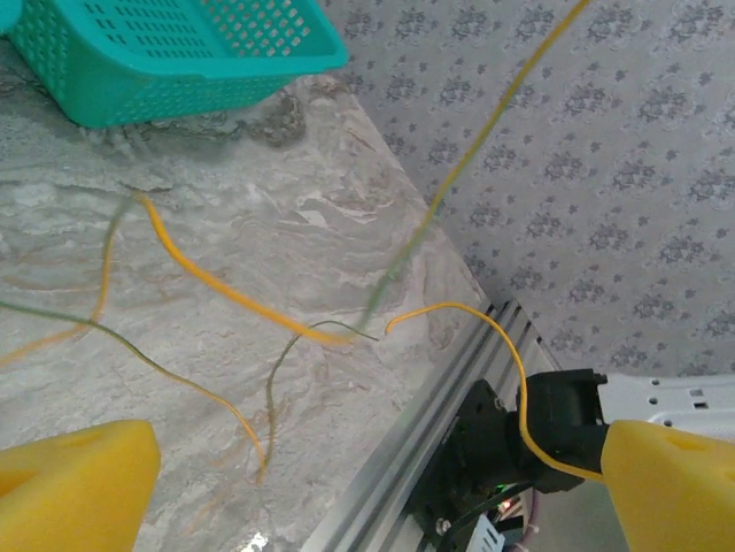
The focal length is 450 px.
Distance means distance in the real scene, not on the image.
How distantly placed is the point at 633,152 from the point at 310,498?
0.547 meters

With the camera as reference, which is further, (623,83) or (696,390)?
(623,83)

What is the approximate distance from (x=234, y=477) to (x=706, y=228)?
0.604 metres

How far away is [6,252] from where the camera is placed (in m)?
0.255

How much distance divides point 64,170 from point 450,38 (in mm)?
518

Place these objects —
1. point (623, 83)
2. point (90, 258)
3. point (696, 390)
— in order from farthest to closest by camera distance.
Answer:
1. point (623, 83)
2. point (696, 390)
3. point (90, 258)

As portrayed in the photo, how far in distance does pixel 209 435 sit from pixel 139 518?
21.6 cm

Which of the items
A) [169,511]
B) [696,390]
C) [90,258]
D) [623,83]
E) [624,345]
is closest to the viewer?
[169,511]

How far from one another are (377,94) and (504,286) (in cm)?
36.0

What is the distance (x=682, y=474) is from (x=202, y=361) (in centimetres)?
29.1

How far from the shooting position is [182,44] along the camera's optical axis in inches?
16.82

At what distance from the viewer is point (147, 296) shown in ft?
0.989

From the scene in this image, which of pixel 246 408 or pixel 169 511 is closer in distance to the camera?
pixel 169 511

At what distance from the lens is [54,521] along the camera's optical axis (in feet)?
0.218

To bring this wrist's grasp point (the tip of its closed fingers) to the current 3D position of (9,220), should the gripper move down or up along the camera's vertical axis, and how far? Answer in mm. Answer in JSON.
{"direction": "up", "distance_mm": 68}

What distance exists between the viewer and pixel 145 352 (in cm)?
28.4

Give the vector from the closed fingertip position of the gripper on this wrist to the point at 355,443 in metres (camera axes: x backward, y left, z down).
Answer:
(-0.276, 0.016, 0.101)

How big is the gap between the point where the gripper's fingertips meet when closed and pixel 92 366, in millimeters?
235

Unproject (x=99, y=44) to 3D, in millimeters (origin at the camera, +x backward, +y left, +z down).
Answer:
(-232, 143, -121)

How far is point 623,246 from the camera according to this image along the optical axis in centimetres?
61.0

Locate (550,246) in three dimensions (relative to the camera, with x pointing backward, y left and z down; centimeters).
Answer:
(-65.5, -25.9, -4.4)

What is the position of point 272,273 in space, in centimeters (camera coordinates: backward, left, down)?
(-38.7, 8.6, -0.3)

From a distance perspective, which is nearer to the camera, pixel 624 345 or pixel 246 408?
pixel 246 408

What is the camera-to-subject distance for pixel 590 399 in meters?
0.361

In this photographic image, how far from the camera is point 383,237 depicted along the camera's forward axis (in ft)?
1.734

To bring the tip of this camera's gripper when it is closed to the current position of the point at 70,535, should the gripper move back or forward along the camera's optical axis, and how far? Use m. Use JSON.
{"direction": "back", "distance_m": 0.023}

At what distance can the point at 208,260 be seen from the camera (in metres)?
0.348
